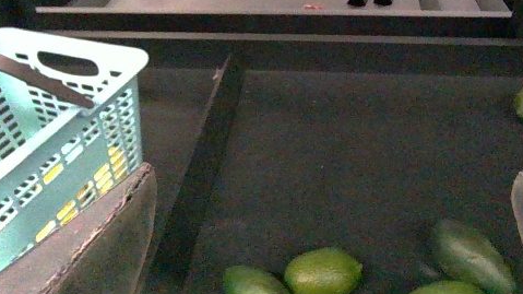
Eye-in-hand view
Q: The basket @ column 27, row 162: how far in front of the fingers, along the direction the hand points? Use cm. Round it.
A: Close to 21 centimetres.
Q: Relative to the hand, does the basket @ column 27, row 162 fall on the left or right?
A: Left, as far as I can tell.
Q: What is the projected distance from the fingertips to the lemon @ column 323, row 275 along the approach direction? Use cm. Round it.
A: About 22 centimetres.
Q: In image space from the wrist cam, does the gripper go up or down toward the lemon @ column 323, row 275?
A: Should be down.
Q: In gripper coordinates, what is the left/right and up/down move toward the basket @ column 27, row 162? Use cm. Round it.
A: It's 24 centimetres left and 17 centimetres down.
